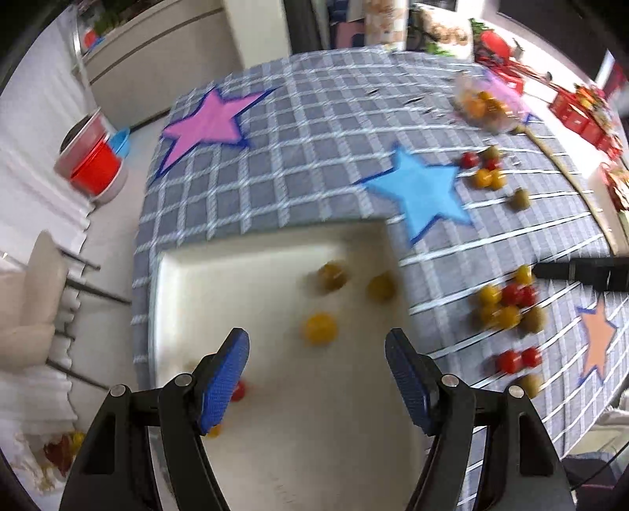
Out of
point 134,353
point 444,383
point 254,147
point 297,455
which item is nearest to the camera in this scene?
point 444,383

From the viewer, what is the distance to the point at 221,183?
0.833 feet

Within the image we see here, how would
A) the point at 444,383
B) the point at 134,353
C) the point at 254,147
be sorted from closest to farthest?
the point at 444,383 → the point at 134,353 → the point at 254,147

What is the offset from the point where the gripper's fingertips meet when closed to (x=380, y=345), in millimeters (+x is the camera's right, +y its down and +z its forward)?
(51, 27, 51)

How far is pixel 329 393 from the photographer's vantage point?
17.2cm

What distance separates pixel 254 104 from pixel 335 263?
0.301 m

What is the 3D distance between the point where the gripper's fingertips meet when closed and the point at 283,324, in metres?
0.070

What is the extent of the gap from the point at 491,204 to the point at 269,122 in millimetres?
301

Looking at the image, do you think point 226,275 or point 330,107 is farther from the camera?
point 330,107

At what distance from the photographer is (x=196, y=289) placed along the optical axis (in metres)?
0.212

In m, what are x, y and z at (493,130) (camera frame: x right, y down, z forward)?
(0.266, -0.208, 0.249)

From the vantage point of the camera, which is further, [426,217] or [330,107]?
[330,107]

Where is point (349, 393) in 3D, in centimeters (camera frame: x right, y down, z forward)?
(2.5, 9.7, 17.0)

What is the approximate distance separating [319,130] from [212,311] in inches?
9.53

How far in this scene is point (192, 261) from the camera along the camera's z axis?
0.216 metres

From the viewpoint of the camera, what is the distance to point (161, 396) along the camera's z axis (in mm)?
62

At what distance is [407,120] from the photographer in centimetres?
26.7

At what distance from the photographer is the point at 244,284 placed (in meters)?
0.209

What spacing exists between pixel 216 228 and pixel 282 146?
0.126 m

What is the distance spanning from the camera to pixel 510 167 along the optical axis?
9.22 inches

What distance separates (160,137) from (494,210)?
50.8 centimetres

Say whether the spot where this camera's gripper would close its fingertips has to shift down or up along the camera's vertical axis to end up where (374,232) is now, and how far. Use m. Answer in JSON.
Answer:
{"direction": "up", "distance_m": 0.065}

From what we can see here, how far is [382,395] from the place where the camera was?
0.550 ft

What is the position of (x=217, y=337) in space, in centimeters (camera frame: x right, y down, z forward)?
(-8.7, 6.1, 19.4)

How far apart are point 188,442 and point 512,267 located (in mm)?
284

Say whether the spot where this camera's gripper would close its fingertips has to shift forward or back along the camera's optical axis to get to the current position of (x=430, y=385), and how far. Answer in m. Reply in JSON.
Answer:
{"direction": "back", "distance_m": 0.063}

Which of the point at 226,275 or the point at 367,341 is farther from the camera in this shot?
the point at 226,275
